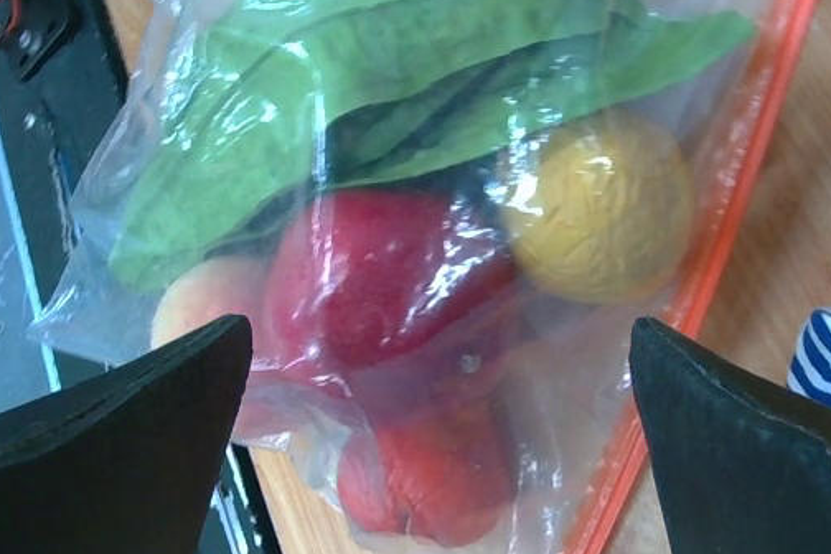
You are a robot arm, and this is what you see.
<question>Looking at the picture, what's the actual width of the red fruit located at [427, 477]? Roughly is fine.</question>
<answer>approximately 6 cm</answer>
<question>I want to know how far the orange zip strip is from the camera. Roughly is fine.</question>
<answer>approximately 18 cm</answer>
<question>Let me know the depth of the red fruit located at [427, 477]. Roughly is fine.</question>
<answer>approximately 19 cm</answer>
